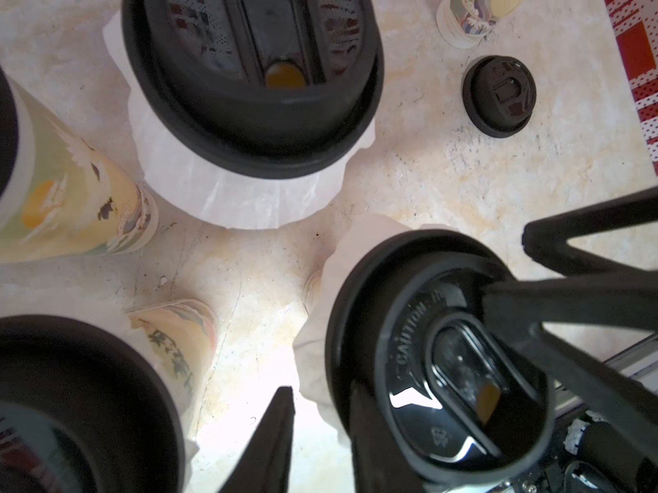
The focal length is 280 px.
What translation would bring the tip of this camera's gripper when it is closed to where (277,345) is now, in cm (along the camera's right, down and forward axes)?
(-4.6, 3.8, 16.7)

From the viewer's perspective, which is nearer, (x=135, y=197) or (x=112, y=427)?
(x=112, y=427)

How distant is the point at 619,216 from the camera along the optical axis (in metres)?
0.105

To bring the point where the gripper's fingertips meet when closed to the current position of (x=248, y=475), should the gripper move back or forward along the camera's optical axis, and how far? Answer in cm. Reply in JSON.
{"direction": "back", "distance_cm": 3.6}

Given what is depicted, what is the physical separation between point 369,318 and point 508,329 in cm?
4.5

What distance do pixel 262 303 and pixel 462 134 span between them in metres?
0.281

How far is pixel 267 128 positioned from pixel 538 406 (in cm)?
12.5

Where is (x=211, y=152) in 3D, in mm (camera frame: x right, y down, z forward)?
(-37, -27, 85)

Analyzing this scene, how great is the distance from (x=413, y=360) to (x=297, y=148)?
76mm

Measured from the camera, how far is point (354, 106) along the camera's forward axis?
98mm

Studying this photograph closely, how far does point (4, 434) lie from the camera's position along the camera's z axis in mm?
64

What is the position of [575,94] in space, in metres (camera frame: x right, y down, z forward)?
(0.317, -0.184, 0.366)

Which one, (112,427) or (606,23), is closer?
(112,427)

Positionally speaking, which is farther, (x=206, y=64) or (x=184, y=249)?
(x=184, y=249)

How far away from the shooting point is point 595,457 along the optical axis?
28.2cm

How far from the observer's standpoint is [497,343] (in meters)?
0.099

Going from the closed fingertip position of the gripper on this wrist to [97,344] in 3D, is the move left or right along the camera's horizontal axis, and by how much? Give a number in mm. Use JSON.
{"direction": "left", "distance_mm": 66}

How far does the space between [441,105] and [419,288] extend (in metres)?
0.294

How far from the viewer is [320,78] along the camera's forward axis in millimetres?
87

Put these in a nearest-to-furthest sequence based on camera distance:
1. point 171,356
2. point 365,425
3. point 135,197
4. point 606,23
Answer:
point 365,425, point 171,356, point 135,197, point 606,23

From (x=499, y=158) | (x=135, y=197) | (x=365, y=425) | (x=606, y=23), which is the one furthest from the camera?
(x=606, y=23)

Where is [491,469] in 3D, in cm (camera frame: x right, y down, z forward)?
(5.2, 6.7, 9.2)

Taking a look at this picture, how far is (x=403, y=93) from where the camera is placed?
308 millimetres

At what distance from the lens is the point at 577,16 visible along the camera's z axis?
374 millimetres

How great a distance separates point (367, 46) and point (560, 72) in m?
0.417

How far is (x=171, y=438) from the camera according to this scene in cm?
8.5

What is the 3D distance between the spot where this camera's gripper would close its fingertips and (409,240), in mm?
62
